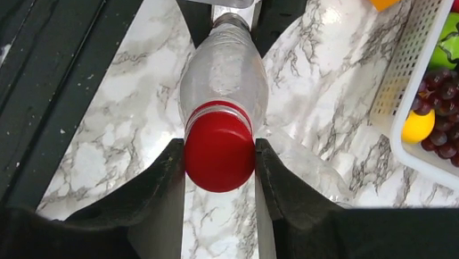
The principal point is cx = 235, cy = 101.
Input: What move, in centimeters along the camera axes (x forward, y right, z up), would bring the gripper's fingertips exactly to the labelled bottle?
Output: (3.7, 0.0, 2.5)
